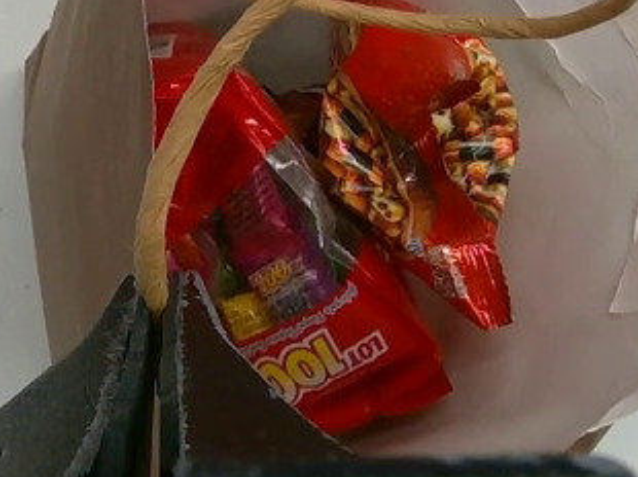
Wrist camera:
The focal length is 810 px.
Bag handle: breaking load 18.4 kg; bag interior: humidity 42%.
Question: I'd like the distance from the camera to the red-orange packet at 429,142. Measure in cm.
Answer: The depth is 25.9 cm.

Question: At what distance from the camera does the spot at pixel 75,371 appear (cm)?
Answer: Around 9.5 cm.

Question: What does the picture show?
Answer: It shows a gripper at a pale bag with a twisted handle, with shiny red snack or candy packets inside.

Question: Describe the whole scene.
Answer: The camera looks down into a pale bag holding shiny red packets, one with a clear window showing colourful wrapped pieces. A twisted tan handle curves across the top and down to the dark gripper fingers at the lower left.

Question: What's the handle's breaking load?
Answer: The handle's breaking load is 18.4 kg.

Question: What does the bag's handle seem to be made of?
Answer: Twisted paper cord.

